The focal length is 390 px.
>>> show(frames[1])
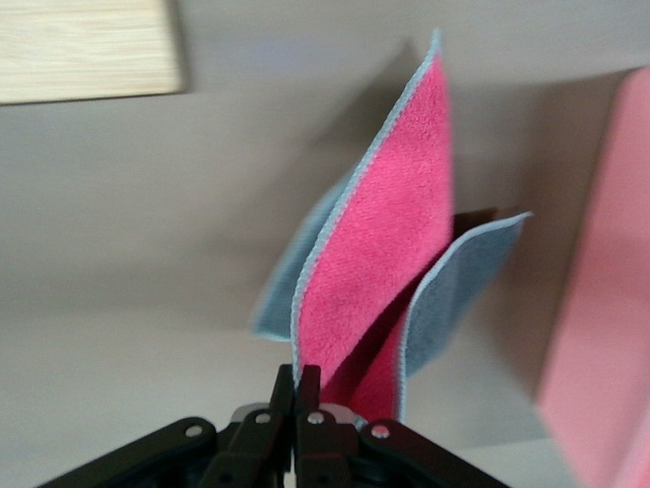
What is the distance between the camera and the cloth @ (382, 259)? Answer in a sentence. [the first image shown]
In camera coordinates, the cloth @ (382, 259) has a depth of 21.6 cm.
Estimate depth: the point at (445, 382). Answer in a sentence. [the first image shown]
In camera coordinates, the point at (445, 382) has a depth of 34.3 cm.
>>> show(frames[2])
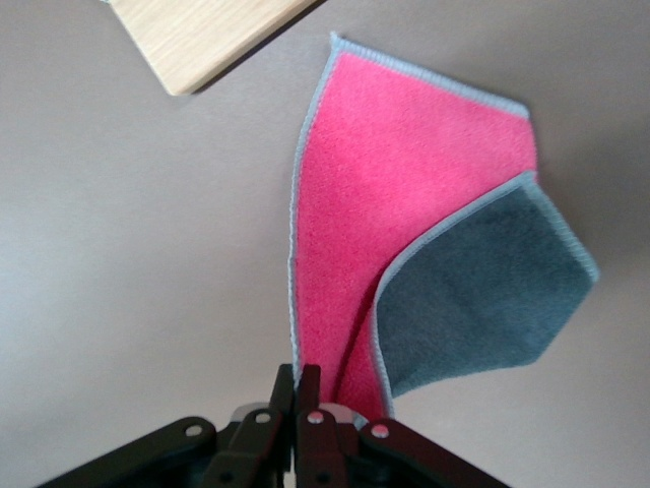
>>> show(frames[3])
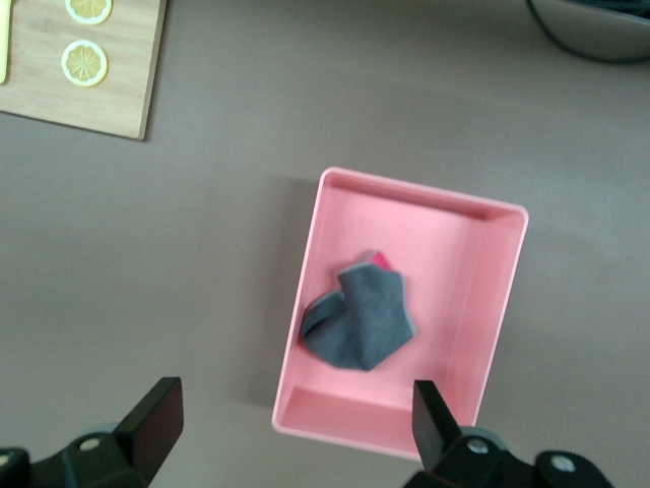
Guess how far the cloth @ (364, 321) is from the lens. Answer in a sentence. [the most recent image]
The camera depth at the cloth @ (364, 321) is 53.3 cm.
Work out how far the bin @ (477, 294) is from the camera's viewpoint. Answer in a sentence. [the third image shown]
The z-distance from the camera to the bin @ (477, 294) is 53.0 cm.
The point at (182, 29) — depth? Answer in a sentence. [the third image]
The picture puts the point at (182, 29) at a depth of 52.9 cm.
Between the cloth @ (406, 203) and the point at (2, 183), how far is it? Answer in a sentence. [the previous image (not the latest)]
The 3D distance between the point at (2, 183) and the cloth @ (406, 203) comes to 29.7 cm.
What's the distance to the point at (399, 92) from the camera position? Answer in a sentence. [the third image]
The picture puts the point at (399, 92) at a depth of 53.4 cm.
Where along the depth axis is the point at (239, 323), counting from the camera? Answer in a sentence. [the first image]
In camera coordinates, the point at (239, 323) has a depth of 29.4 cm.
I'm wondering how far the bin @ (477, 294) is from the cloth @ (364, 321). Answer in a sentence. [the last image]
distance from the cloth @ (364, 321) to the bin @ (477, 294) is roughly 15.8 cm
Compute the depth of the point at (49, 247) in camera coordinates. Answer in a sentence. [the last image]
The camera is separated from the point at (49, 247) by 55.9 cm.
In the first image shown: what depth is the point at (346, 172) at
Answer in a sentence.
The z-distance from the camera to the point at (346, 172) is 25.2 cm.
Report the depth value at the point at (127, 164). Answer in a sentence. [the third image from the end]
The z-distance from the camera to the point at (127, 164) is 23.6 cm.
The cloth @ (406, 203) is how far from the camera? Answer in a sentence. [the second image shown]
The range from the camera to the cloth @ (406, 203) is 22.1 cm.
